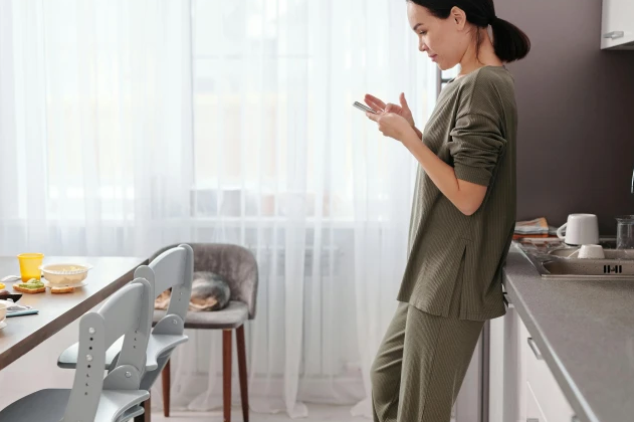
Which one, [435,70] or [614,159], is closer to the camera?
[614,159]

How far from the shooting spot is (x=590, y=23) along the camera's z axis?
2759 mm

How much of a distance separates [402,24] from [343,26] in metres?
0.25

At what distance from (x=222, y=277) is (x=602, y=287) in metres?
1.84

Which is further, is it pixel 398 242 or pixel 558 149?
pixel 398 242

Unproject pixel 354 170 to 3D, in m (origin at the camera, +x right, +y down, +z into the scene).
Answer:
(0.16, -0.17, 3.49)

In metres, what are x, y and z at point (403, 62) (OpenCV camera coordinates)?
(0.36, -0.62, 3.43)

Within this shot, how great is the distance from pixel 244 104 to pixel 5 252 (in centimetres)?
127

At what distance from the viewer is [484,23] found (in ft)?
6.42

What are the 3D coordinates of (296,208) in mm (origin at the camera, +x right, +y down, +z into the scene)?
(-86, -11, 3505)

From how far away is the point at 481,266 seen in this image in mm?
1917

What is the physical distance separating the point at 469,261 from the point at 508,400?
0.57 m

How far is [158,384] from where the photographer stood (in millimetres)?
3623

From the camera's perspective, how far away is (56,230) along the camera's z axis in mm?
3636

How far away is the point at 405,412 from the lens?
1978 mm

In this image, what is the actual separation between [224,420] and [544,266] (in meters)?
1.48

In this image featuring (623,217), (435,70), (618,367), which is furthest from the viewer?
(435,70)

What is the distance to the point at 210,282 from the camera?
3288mm

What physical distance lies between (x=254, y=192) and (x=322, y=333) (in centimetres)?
68

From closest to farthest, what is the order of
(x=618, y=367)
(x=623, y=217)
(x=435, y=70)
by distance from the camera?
(x=618, y=367)
(x=623, y=217)
(x=435, y=70)

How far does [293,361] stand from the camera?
11.6 ft

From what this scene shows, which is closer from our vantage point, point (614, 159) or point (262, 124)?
point (614, 159)

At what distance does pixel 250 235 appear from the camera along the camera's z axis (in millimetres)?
3605
